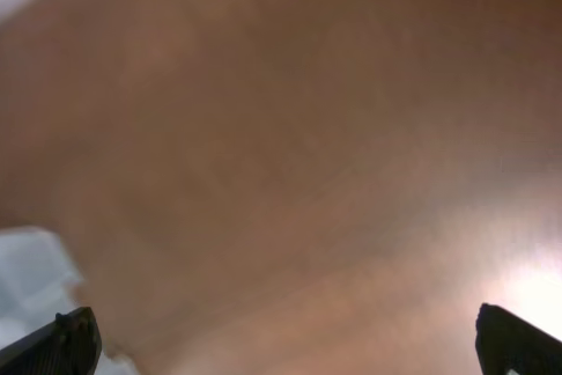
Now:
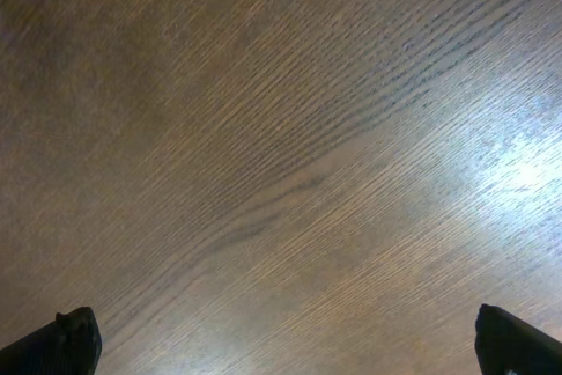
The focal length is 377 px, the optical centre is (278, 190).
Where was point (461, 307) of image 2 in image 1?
hidden
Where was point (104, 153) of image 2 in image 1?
[302, 161]
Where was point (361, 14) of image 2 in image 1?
[480, 117]
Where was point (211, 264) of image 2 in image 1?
[340, 254]
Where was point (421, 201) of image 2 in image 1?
[495, 243]
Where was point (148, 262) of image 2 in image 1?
[298, 241]
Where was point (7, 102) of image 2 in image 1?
[258, 117]
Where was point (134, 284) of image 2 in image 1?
[282, 255]
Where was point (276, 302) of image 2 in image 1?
[376, 296]
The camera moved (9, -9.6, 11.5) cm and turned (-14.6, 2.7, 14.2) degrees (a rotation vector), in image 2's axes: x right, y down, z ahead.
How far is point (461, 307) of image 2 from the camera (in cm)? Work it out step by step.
In image 1: hidden, so can't triangulate
Depth by eye ≈ 27.1 cm
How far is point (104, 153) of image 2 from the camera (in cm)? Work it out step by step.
In image 1: (302, 161)
Lens distortion: small
With the camera's turn undone = (302, 161) rotated by (14.6, -2.7, -14.2) degrees = (265, 58)
Disparity in x = 265 − 104 = 161 px
Pixels from centre = 265 − 278 = -13 px
Depth = (focal length × move right − pixels from centre × move ahead) ÷ disparity = (377 × 9 − (-13) × 11.5) ÷ 161 = (3393 − (-149.5)) ÷ 161 = 3542.5 ÷ 161 = 22.0 cm
